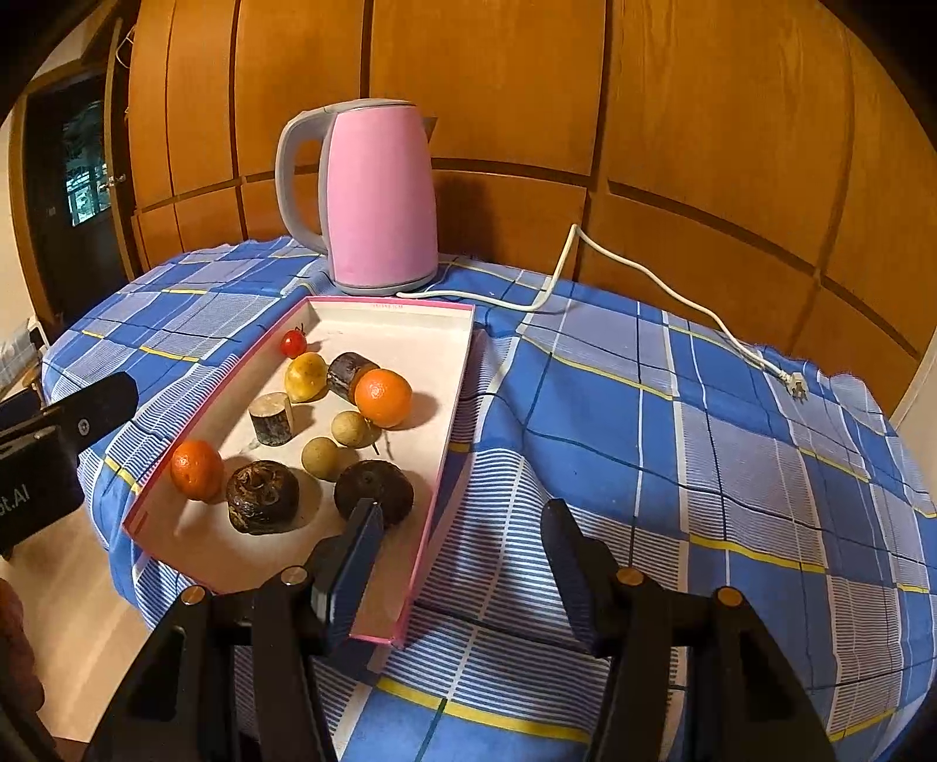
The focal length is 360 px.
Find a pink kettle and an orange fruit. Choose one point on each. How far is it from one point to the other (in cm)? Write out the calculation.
Pink kettle: at (375, 176), depth ≈ 32.3 cm
Orange fruit: at (382, 393), depth ≈ 23.1 cm
Difference across the image ≈ 24.4 cm
Depth difference = 32.3 − 23.1 = 9.2 cm
Distance = √(difference across the image² + depth difference²) = √(24.4² + 9.2²) = 26.1 cm
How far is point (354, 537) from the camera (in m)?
0.089
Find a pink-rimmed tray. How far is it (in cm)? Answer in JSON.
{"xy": [421, 340], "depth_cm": 33.9}
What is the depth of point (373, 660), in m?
0.139
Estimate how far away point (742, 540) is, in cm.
19.3
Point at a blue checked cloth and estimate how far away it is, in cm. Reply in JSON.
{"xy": [613, 405], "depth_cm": 29.5}
